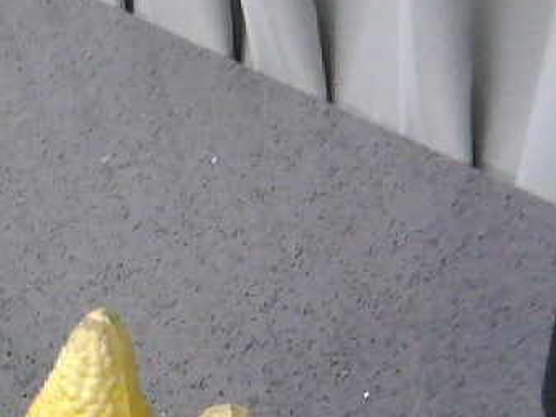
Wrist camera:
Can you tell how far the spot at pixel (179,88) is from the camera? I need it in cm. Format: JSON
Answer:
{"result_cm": 60.5}
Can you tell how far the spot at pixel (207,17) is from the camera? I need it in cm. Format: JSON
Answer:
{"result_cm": 60.6}
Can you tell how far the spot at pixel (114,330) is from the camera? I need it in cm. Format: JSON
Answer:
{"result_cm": 23.4}
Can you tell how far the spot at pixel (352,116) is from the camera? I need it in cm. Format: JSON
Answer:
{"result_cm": 56.6}
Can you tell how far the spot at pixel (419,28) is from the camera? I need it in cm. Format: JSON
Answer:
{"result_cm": 44.8}
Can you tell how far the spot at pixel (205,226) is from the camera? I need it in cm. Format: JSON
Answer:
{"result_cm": 51.6}
